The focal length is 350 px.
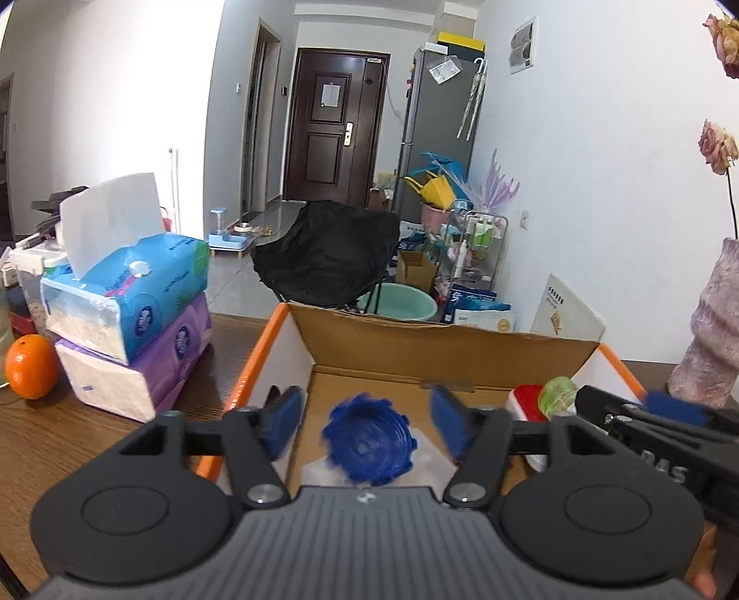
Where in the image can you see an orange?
(30, 374)

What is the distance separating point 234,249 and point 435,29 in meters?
3.14

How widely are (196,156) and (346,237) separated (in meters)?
1.49

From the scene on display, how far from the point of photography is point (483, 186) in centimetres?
216.0

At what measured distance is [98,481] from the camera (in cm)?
4.9

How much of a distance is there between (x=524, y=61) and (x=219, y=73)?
2.05 metres

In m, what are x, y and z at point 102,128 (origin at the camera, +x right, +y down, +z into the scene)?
(-2.149, -1.448, 1.875)

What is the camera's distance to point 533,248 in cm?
143.6

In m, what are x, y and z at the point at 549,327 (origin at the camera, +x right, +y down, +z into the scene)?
(0.696, 0.073, 1.200)

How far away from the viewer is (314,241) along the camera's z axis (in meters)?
1.51

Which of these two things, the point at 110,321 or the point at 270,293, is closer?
the point at 110,321

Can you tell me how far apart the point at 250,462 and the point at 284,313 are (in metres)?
0.21

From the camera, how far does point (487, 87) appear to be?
2.13 m

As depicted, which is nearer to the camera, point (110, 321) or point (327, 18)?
point (110, 321)

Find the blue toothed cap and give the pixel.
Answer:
(367,446)

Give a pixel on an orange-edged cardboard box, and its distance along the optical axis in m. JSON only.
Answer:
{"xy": [444, 333], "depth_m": 0.302}

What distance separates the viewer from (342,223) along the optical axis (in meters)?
1.49

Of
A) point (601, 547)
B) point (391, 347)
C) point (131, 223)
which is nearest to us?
point (601, 547)

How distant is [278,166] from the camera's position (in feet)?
12.99

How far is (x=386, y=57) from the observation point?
3.42 metres
